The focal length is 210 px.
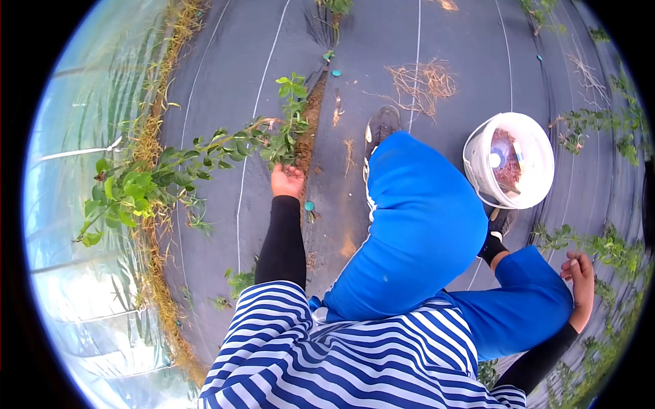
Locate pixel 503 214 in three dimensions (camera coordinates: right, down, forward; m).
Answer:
(0.543, 0.021, 0.546)

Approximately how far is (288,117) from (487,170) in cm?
48.5

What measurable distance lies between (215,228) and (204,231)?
0.068 m

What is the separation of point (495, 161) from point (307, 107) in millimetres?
582

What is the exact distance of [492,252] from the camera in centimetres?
50.4

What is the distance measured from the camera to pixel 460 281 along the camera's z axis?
2.224 feet

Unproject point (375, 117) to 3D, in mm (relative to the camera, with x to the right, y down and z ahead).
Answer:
(102, -271, 576)

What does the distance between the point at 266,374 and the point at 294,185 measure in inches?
16.69

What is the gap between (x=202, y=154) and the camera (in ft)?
1.256

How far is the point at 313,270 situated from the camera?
2.468ft

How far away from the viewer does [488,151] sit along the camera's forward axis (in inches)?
15.71

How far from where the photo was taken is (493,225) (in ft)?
1.813

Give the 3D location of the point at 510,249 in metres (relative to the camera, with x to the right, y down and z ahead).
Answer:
(0.639, 0.154, 0.587)

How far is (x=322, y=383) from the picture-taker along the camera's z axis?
15.0 cm

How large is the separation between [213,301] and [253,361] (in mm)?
973

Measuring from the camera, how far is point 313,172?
26.39 inches

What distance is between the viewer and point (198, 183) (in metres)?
0.722

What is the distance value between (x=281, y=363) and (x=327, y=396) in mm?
57
